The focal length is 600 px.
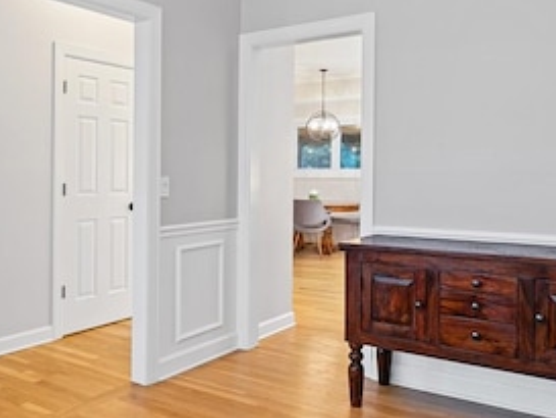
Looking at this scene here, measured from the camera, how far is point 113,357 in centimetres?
375

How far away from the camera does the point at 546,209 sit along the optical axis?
2.86 metres

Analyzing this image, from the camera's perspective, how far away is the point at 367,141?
329 cm

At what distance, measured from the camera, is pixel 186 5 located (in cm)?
341

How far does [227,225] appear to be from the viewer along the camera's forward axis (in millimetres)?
3827

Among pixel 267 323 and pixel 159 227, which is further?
pixel 267 323

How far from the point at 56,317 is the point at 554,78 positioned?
11.1 feet

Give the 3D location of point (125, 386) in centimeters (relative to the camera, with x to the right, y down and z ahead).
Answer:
(-82, 95, 329)

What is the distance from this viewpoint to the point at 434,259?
2.70 meters

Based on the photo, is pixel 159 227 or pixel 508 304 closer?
pixel 508 304

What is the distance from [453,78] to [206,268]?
5.94ft

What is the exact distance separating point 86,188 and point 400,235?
230 centimetres

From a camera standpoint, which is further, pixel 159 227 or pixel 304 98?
pixel 304 98

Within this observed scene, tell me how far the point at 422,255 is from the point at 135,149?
1.64 metres

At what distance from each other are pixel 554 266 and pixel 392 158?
42.9 inches

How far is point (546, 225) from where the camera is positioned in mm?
2869

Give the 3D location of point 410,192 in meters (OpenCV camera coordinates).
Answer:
(0.71, -0.09, 3.22)

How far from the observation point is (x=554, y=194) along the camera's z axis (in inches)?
112

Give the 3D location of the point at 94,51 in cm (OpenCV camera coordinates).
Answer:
(-133, -114, 425)

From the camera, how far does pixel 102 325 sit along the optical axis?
4457mm

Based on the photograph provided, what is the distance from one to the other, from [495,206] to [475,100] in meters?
0.54

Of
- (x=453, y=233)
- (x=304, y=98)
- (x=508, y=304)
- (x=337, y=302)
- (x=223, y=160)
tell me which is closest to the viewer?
(x=508, y=304)

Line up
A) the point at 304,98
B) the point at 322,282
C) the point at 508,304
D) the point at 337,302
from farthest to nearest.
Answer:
1. the point at 304,98
2. the point at 322,282
3. the point at 337,302
4. the point at 508,304
